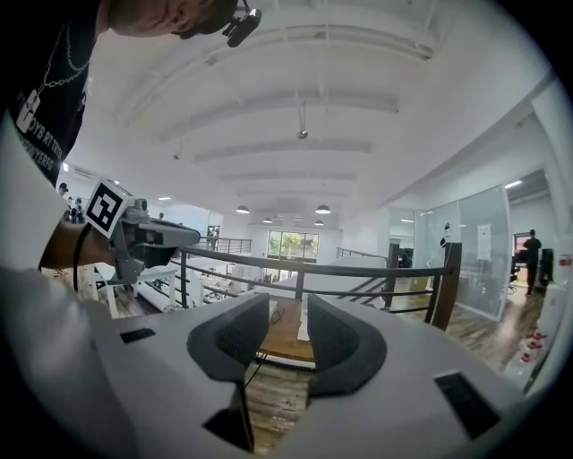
Question: what is distance of pixel 313,120 to the camera
Report lengths in meters. Round it. Answer in a sentence.
Answer: Pixel 313,120 appears at a camera distance of 2.5 m.

Question: Based on this photo, what's the distance between pixel 308,119 and the table located at 284,331, in meters? Round it. Answer in a sentence.
Answer: The segment joining pixel 308,119 and the table located at 284,331 has a length of 3.6 m.

